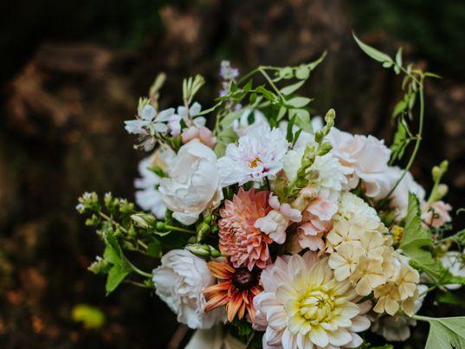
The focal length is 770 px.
The white peony at (191, 182) is approximately seven centimetres in width.
Lengthwise, the pale yellow phlox cluster at (372, 264) comes in at around ten centimetres.
The 3D distance between the yellow centered dahlia at (309, 313) and the white peony at (191, 182) comes to fifteen centimetres.
